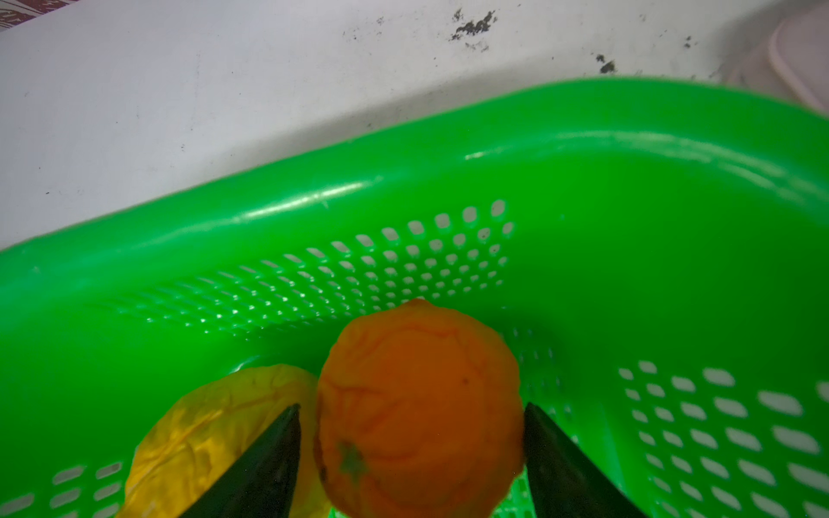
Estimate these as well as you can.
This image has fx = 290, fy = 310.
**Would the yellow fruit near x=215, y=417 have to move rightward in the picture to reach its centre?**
yes

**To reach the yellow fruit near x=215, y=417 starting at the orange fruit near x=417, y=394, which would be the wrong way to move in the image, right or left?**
right

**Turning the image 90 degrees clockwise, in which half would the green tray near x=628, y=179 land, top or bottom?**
bottom

